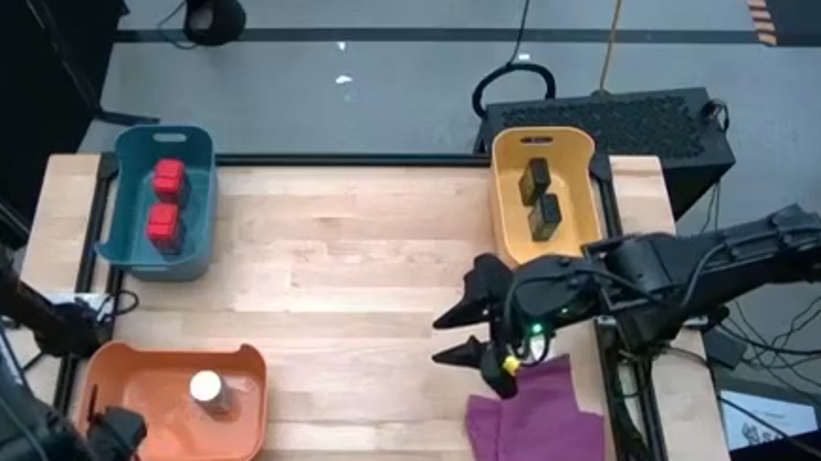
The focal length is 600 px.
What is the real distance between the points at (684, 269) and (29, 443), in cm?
64.9
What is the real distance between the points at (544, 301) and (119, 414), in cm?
49.5
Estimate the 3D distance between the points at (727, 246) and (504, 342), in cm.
25.2
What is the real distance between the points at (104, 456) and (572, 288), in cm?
52.2
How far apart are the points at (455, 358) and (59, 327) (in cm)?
57.1
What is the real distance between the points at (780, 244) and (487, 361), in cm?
33.0
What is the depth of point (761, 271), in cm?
74.3
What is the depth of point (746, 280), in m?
0.763
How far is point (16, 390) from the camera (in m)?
0.560
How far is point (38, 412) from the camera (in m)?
0.546
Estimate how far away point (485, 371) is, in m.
0.640
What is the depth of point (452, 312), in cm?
75.6
